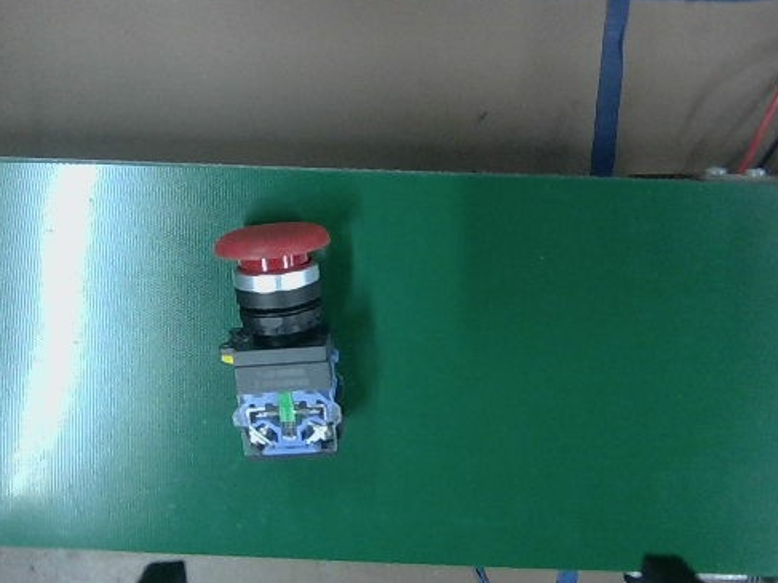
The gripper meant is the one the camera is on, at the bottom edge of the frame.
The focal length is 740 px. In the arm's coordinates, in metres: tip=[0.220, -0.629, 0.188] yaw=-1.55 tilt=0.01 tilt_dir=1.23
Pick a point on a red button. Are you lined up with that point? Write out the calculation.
Red button: pixel (272, 248)
Going straight down, the gripper lands at: (391, 427)
Offset right in the image ≈ -0.039 m
Offset up in the image ≈ 0.069 m
Image right, in the arm's axes = (cos(yaw), sin(yaw)) = (cos(-1.55), sin(-1.55)) = (0.021, -1.000)
Image up, in the arm's axes = (-sin(yaw), cos(yaw)) = (1.000, 0.021)
Move = offset right × image right + offset up × image up = -0.039 × (0.021, -1.000) + 0.069 × (1.000, 0.021) = (0.068, 0.040) m
Target = tip + move = (0.220, -0.629) + (0.068, 0.040) = (0.288, -0.589) m
Length of the move = √(0.068² + 0.040²) = 0.079 m
Lined up (within 0.02 m)? 0.079 ≥ 0.02, so no
